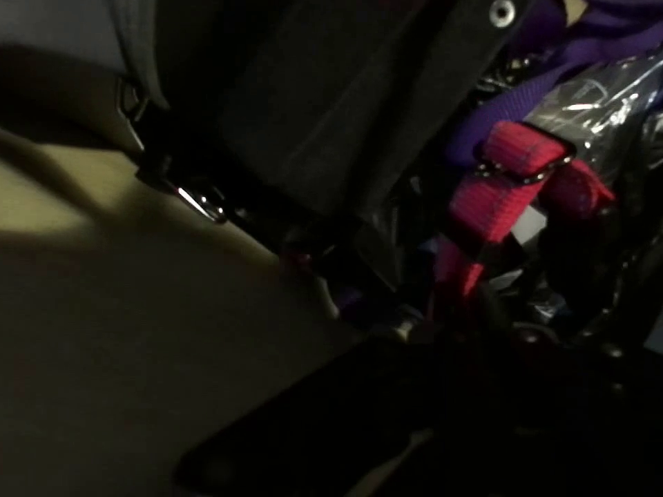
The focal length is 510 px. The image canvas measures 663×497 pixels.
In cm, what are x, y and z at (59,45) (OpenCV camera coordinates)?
(-6.2, -4.7, 12.3)

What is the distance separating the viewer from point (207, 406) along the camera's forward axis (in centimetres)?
14.9

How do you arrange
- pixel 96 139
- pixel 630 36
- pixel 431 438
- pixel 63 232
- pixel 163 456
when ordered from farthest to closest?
pixel 96 139 → pixel 630 36 → pixel 63 232 → pixel 163 456 → pixel 431 438

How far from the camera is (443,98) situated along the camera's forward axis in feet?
0.482

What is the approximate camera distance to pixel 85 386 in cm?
13.1

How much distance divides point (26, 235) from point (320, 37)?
0.104 m

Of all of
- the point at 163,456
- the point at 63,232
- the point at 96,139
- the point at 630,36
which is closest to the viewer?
the point at 163,456

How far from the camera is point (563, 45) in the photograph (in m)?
0.192

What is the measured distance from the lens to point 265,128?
151 mm

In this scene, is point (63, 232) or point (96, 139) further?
point (96, 139)

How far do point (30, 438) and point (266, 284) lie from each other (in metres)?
0.113

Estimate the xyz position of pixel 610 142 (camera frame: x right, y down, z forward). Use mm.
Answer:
(115, -44, 201)

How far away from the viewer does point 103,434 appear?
12.5 centimetres

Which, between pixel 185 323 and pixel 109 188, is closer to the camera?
pixel 185 323

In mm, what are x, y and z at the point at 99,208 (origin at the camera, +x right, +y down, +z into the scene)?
(-82, -14, 188)

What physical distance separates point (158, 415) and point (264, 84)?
0.306ft

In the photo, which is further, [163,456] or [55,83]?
[55,83]

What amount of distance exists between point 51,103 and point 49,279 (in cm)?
8.8

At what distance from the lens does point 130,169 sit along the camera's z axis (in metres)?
0.218

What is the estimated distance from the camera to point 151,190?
0.217 m

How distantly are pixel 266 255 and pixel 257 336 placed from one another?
53 mm

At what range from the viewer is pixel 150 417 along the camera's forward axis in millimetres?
136

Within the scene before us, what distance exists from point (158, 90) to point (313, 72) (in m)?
0.041
